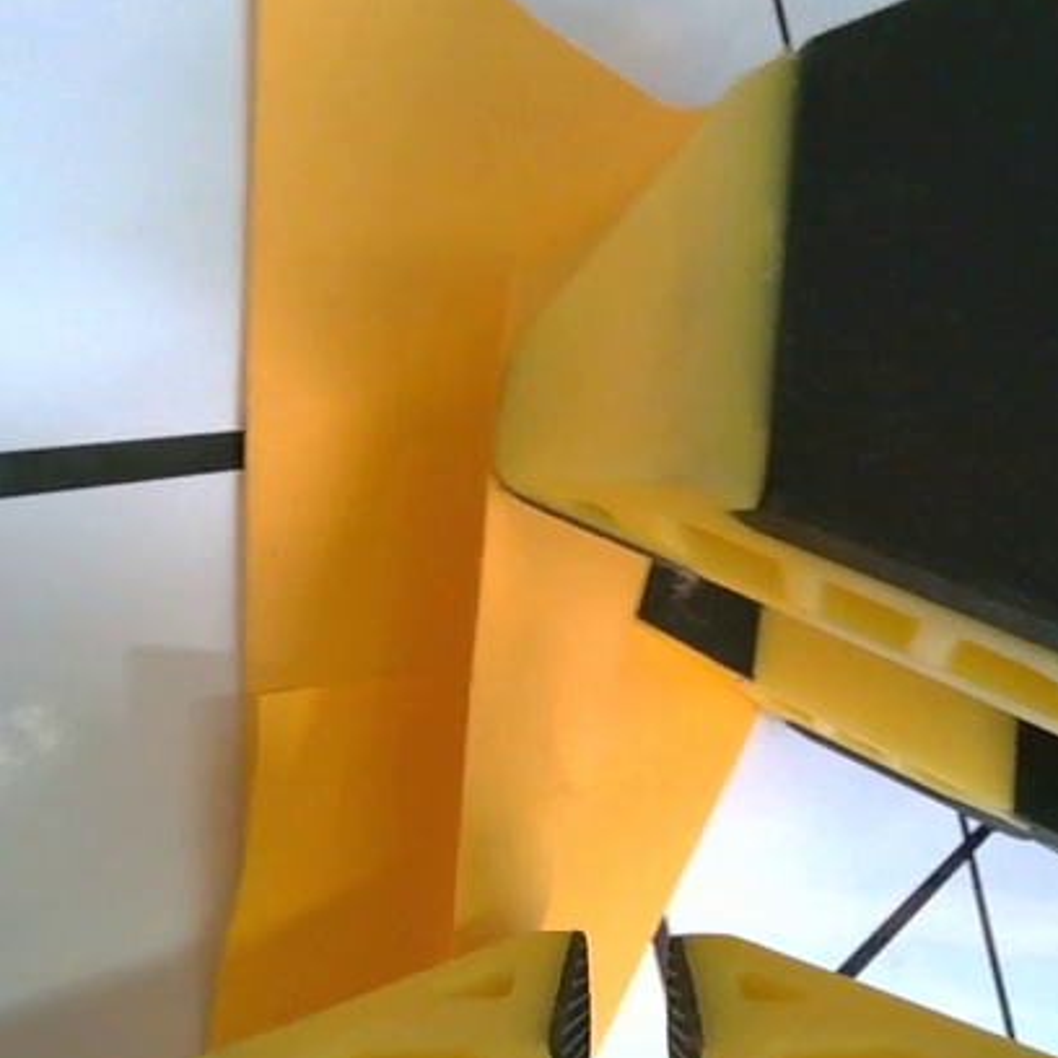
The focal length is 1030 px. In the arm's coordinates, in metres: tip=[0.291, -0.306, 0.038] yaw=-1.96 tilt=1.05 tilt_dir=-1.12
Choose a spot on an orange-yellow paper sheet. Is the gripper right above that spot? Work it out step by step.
Orange-yellow paper sheet: at (444, 151)
Going straight down, the gripper lands at: (424, 959)
Error right in the picture ≈ -0.005 m
Error up in the picture ≈ 0.099 m
Picture right, in the arm's axes = (cos(yaw), sin(yaw)) = (cos(-1.96), sin(-1.96)) = (-0.379, -0.925)
Picture up, in the arm's axes = (-sin(yaw), cos(yaw)) = (0.925, -0.379)
Move = error right · picture right + error up · picture up = -0.005 · (-0.379, -0.925) + 0.099 · (0.925, -0.379) = (0.093, -0.033) m
Goal = tip + move = (0.291, -0.306) + (0.093, -0.033) = (0.384, -0.339) m
Length of the move = √(0.093² + (-0.033)²) = 0.099 m
Lined up (within 0.02 m)? 0.099 ≥ 0.02, so no
